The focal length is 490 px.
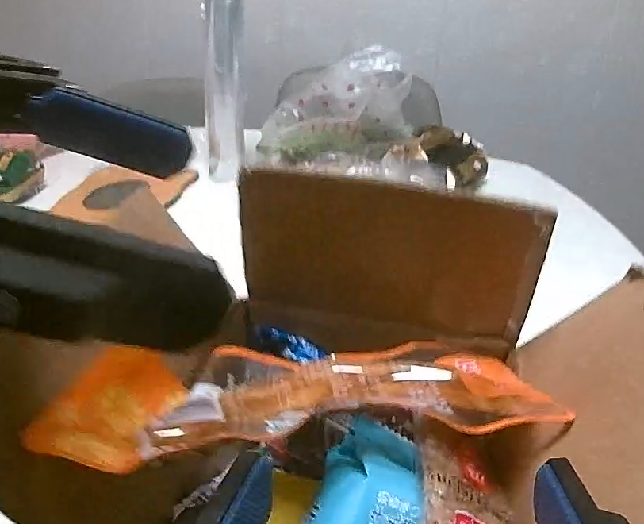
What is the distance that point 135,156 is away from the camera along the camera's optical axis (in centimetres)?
15.1

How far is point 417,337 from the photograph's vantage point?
22.0cm

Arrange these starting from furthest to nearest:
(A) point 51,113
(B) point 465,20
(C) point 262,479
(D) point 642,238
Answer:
(D) point 642,238 → (B) point 465,20 → (A) point 51,113 → (C) point 262,479

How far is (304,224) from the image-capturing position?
0.203m

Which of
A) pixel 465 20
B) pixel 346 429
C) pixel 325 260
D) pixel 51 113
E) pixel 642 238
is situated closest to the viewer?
pixel 51 113

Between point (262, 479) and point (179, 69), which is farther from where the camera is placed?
point (179, 69)

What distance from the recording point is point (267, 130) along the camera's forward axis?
2.293 feet

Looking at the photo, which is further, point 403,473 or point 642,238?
point 642,238

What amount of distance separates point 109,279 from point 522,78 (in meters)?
1.204

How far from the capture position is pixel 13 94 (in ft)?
0.392

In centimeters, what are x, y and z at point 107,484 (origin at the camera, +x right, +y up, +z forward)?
(-7.8, -7.3, 14.6)

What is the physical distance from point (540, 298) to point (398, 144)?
287 mm

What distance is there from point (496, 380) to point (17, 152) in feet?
2.315

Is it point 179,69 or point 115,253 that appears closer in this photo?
point 115,253

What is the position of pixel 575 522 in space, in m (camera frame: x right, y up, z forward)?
(0.048, -0.050, 0.075)

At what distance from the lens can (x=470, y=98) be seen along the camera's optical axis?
3.697 ft

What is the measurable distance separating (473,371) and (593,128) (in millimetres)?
1161

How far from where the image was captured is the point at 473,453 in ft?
0.533

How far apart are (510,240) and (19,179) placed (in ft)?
2.269

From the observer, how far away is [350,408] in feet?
0.538

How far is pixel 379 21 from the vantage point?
3.560 feet

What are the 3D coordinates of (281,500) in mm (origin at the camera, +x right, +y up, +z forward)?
(-18, -93, 178)

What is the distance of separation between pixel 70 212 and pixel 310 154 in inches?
12.87
